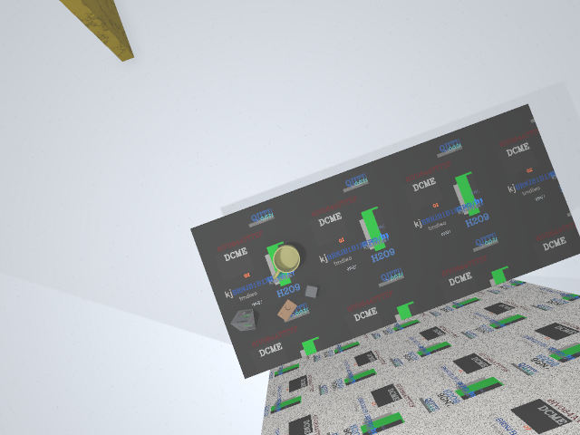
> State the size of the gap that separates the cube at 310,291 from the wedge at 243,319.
17.9 centimeters.
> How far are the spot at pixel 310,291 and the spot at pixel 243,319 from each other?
23.0 centimeters.
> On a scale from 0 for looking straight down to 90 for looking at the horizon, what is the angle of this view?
1°.
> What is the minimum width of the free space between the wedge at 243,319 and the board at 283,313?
7.8 centimeters.
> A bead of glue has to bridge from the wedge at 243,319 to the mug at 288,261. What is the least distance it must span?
12.7 centimeters.
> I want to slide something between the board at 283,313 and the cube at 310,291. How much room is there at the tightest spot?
4.5 centimeters.
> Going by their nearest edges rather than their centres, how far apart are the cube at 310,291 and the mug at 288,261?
6.9 centimeters.
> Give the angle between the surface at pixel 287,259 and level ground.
0°.
